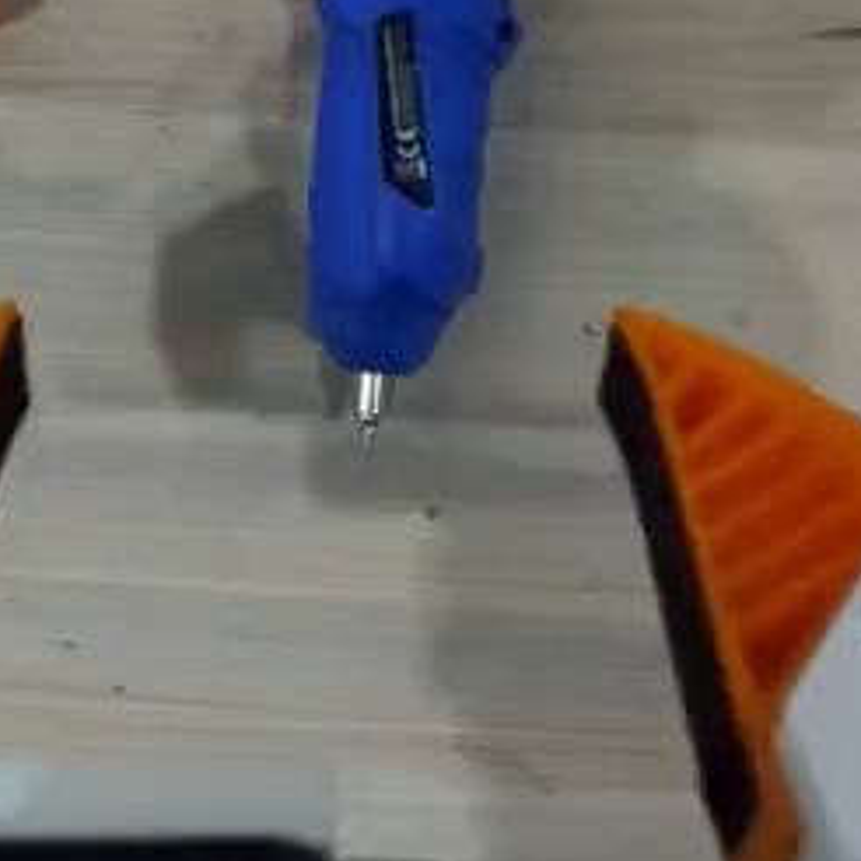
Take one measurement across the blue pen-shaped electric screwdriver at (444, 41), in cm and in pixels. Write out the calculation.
Real size ≈ 5.3 cm
Edge pixels: (322, 37), (514, 44)
Size in pixels = √((514 − 322)² + (44 − 37)²) = 192 px
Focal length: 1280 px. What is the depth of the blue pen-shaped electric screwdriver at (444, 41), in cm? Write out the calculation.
Depth = focal length × real size / size in pixels = 1280 × 5.3 / 192 = 35.3 cm
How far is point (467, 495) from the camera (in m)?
0.387
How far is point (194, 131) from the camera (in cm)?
37.6
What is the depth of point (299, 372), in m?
0.384
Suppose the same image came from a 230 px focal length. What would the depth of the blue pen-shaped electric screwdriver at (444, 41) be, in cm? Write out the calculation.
Depth = focal length × real size / size in pixels = 230 × 5.3 / 192 = 6.3 cm
